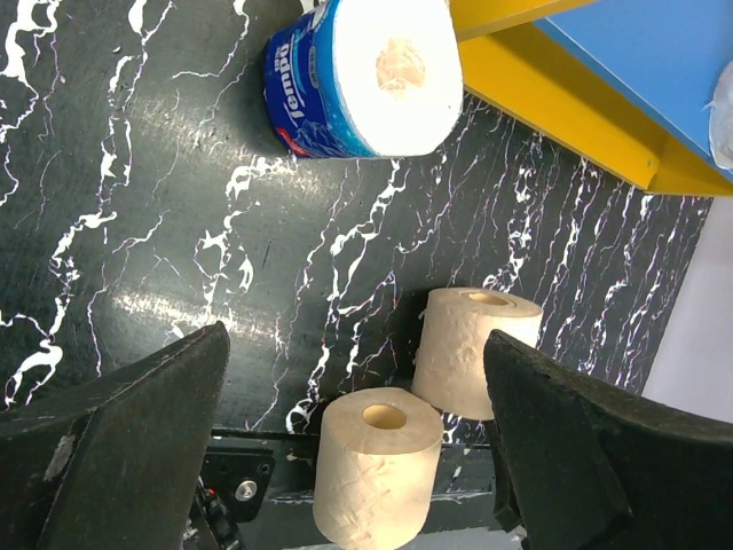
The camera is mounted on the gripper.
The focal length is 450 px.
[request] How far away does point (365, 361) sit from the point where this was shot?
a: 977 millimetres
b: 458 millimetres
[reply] b
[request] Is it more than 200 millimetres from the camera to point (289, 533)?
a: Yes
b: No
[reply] a
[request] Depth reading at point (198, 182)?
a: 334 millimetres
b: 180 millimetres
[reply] a
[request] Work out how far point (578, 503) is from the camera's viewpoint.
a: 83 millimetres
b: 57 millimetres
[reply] a
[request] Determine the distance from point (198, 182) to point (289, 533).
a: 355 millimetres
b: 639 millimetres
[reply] a
